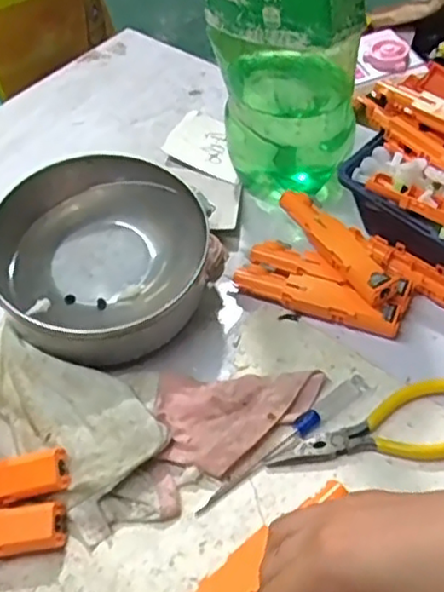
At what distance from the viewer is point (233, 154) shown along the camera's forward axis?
0.541 metres

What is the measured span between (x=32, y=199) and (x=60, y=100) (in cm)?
24.0

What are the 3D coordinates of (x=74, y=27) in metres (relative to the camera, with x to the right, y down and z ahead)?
(-0.252, -0.458, 1.122)

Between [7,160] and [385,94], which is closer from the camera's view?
[385,94]

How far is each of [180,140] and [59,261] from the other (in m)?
0.174

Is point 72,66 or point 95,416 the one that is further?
point 72,66

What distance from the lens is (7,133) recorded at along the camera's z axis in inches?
25.15

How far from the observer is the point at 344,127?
0.483m

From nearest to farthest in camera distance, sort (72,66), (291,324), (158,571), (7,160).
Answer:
1. (158,571)
2. (291,324)
3. (7,160)
4. (72,66)

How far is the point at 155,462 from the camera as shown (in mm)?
413

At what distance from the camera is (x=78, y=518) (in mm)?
396

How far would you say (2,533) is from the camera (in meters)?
0.383

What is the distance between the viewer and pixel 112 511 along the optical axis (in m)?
0.398

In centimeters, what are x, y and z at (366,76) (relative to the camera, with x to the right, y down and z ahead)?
(16.5, -25.1, 73.8)

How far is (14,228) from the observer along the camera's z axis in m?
0.455

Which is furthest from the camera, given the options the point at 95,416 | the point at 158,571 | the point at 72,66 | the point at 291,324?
the point at 72,66

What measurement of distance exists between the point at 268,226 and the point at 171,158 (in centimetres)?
11.4

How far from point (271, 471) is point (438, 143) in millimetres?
249

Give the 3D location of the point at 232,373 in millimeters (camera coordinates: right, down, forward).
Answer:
(7, 51, 451)

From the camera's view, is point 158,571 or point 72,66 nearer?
point 158,571

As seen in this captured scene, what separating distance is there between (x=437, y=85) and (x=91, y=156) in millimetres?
262

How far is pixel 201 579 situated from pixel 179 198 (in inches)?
9.46

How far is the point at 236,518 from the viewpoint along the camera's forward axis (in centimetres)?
39.3
